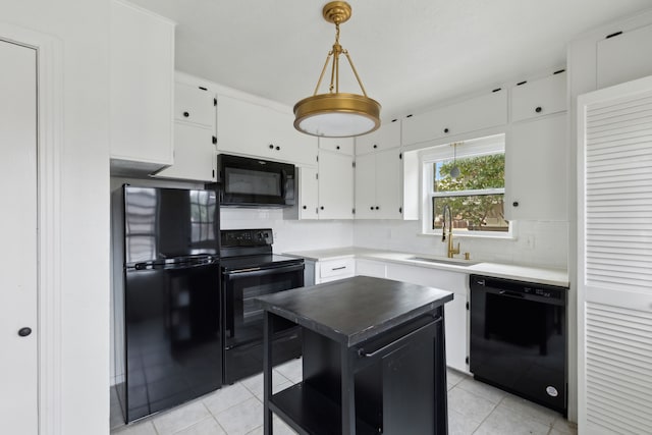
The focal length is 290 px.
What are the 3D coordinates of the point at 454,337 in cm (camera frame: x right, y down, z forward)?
(113, 106, 258)

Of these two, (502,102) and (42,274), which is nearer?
(42,274)

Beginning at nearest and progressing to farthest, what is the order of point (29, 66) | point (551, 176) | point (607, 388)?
point (29, 66) → point (607, 388) → point (551, 176)

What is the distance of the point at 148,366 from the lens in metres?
1.99

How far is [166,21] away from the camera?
1.82m

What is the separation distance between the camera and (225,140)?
269 cm

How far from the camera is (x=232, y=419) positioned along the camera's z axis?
203 cm

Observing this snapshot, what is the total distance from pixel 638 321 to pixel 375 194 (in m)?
2.48

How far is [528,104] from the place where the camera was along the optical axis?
7.97ft

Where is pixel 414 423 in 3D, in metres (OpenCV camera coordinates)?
(0.43, 1.00, 1.43)

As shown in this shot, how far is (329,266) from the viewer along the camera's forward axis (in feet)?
10.3

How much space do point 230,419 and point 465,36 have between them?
9.91ft

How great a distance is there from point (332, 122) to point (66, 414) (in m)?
1.92

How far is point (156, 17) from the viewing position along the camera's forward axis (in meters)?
1.78

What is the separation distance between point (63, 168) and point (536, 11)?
8.80 ft

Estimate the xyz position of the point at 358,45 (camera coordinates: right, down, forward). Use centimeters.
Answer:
(22, -119, 203)

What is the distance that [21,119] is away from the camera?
4.36 feet

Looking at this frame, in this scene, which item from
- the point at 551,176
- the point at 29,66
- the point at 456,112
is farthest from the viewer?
the point at 456,112

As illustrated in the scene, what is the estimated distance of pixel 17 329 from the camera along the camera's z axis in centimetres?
134

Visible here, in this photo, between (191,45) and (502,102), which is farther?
(502,102)

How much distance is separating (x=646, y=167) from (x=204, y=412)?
3159mm

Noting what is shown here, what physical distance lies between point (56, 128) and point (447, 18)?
7.16 feet

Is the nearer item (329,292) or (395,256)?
(329,292)
